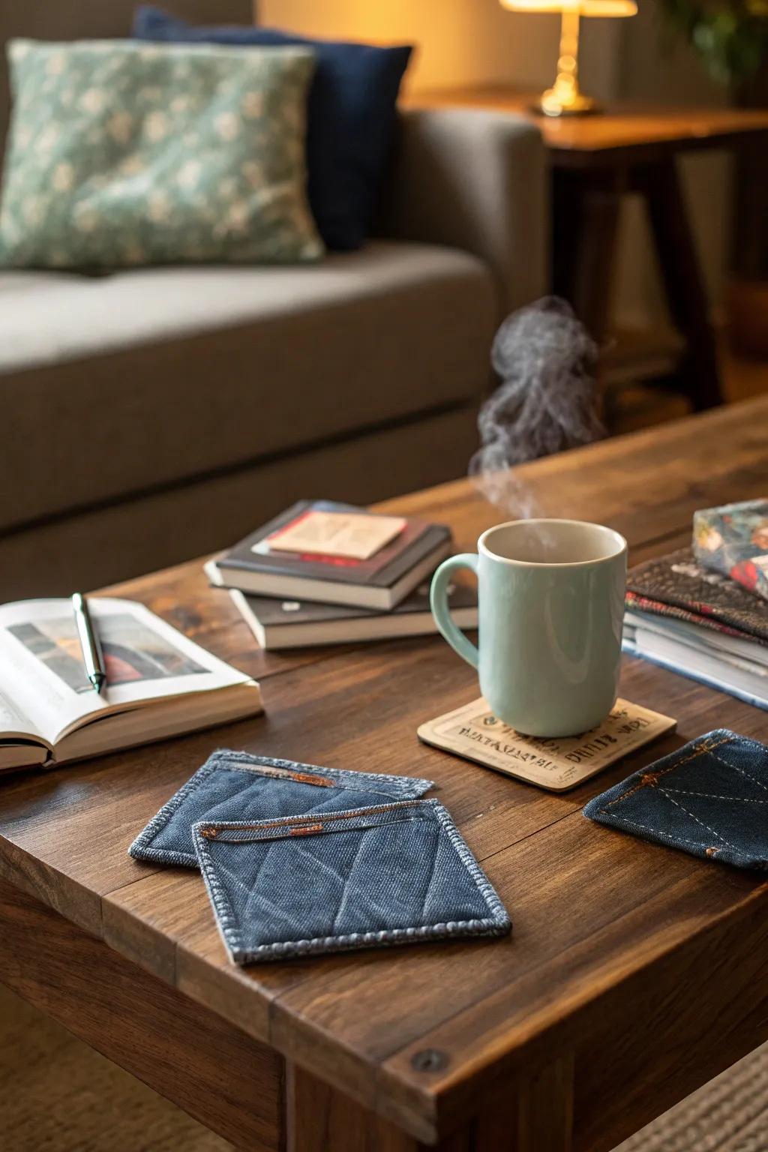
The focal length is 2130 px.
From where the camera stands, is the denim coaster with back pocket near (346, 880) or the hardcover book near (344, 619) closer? The denim coaster with back pocket.
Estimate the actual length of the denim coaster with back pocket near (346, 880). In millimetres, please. 144 mm.
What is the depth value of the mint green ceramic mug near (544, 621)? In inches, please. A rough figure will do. 47 in.
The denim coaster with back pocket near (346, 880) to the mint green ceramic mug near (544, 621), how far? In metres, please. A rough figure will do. 0.21 m.
